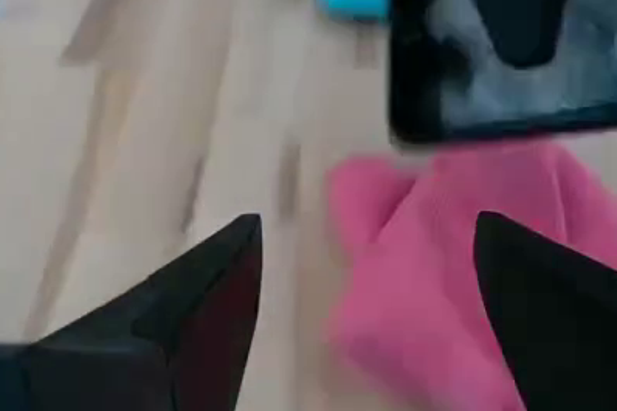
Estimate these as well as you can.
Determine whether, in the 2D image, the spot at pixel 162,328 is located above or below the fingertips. below
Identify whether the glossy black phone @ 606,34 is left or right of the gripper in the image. right
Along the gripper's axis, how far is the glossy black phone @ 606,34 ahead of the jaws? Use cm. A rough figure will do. 3
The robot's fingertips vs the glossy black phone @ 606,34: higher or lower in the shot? lower
